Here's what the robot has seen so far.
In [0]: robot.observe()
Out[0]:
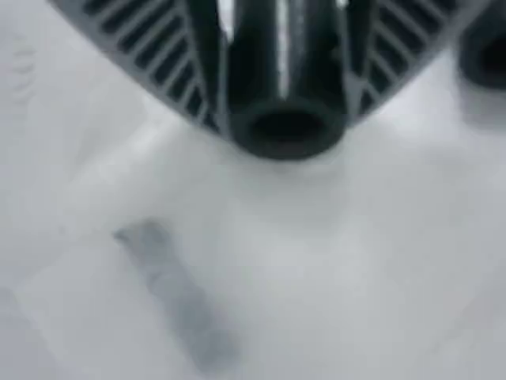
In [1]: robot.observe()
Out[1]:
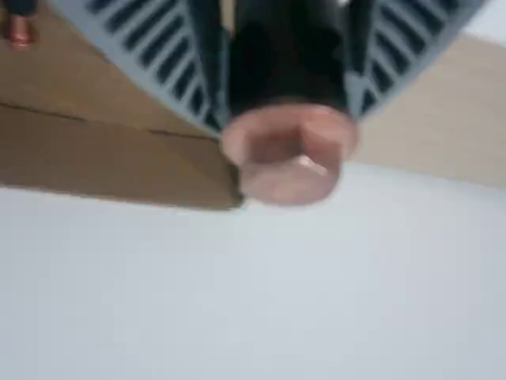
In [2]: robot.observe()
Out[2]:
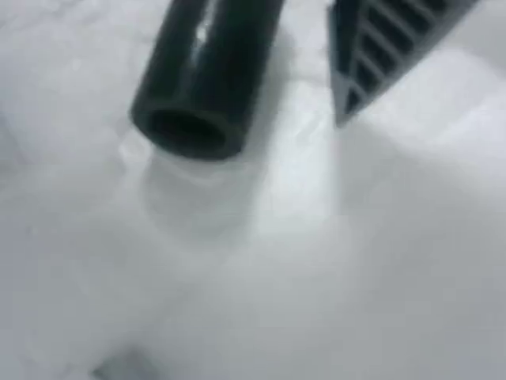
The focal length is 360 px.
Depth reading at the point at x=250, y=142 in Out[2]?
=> 121 mm
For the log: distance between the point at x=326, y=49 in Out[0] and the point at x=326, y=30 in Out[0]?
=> 5 mm
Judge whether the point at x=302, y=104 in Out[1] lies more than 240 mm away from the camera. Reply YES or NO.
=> NO
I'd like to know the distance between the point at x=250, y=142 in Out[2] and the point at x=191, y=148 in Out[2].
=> 20 mm
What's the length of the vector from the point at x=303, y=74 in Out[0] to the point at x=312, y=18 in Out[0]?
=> 15 mm
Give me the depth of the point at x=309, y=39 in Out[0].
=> 91 mm
